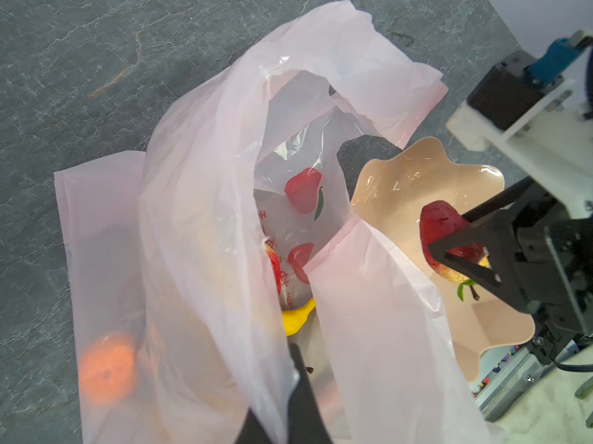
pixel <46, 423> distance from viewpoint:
23 centimetres
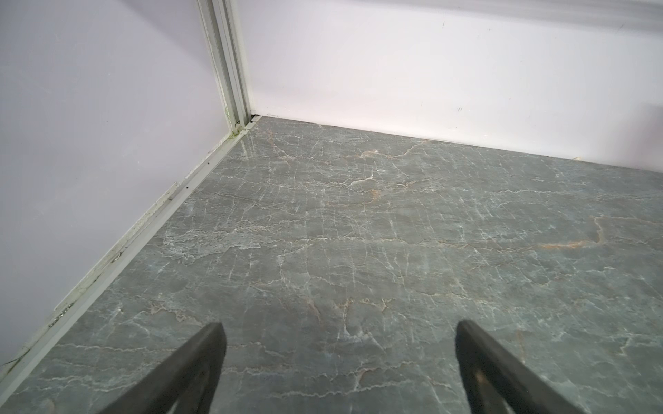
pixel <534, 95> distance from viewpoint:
36 centimetres
